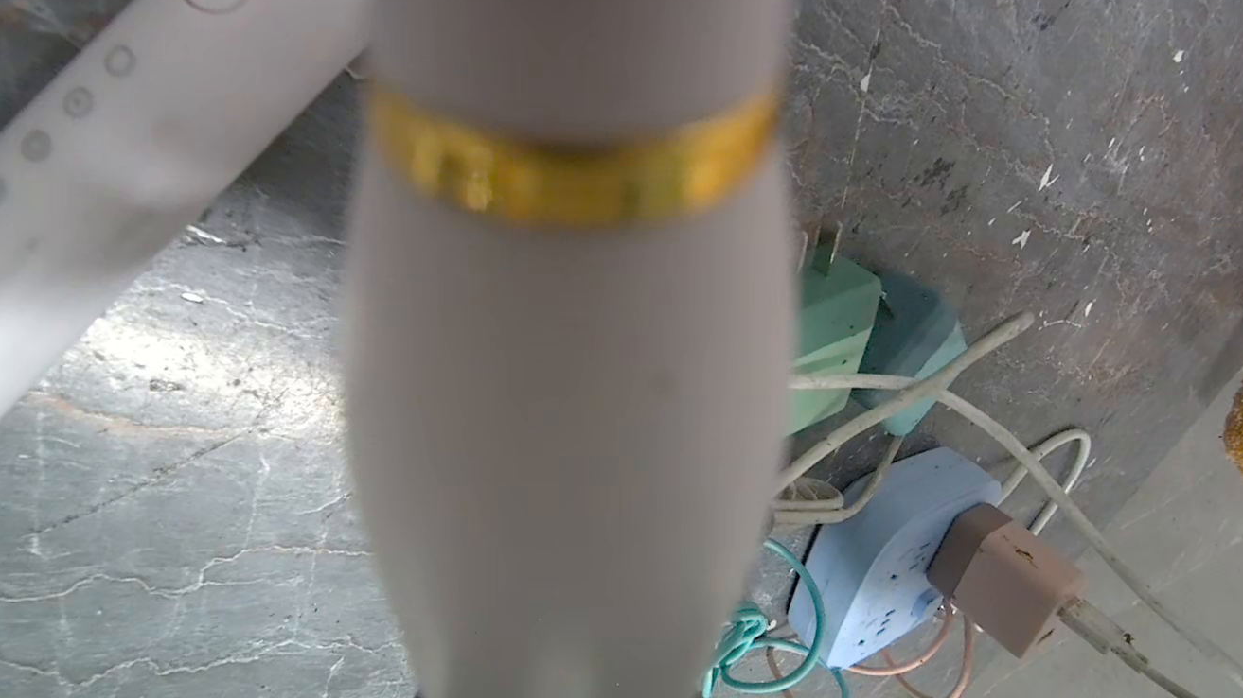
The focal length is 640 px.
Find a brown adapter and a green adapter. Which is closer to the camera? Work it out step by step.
Brown adapter: at (997, 572), depth: about 27.0 cm
Green adapter: at (839, 288), depth: about 17.8 cm
Comparison: 17.8 < 27.0
Closer to the camera: green adapter
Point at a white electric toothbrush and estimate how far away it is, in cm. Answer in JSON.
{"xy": [189, 83], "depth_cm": 8.7}
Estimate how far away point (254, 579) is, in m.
0.158
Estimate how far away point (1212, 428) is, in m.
0.568
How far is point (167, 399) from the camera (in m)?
0.128
